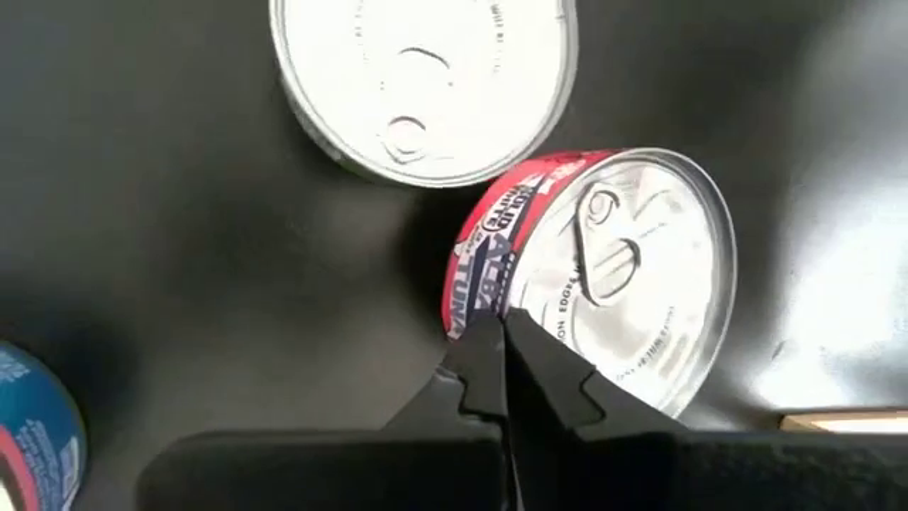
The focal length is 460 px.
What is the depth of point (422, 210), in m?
0.163
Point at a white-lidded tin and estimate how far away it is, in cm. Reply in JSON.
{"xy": [430, 80], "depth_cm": 12.9}
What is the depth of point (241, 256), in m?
0.144
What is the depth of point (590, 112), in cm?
18.2
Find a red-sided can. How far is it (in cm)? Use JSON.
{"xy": [593, 247], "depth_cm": 12.5}
